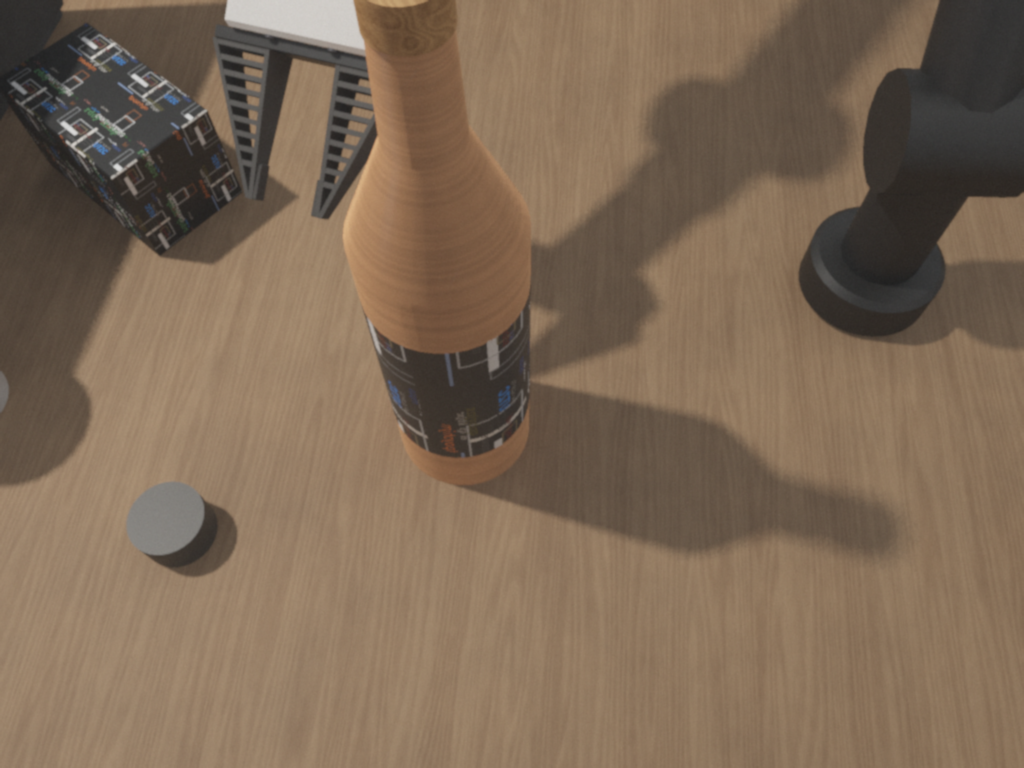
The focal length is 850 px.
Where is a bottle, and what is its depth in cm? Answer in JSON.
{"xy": [440, 253], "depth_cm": 31.3}
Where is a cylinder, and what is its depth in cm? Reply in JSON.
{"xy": [172, 524], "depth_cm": 45.7}
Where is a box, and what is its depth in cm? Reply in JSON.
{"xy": [123, 136], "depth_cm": 51.8}
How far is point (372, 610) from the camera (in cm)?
45.7
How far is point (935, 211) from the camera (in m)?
0.450
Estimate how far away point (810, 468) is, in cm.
49.3
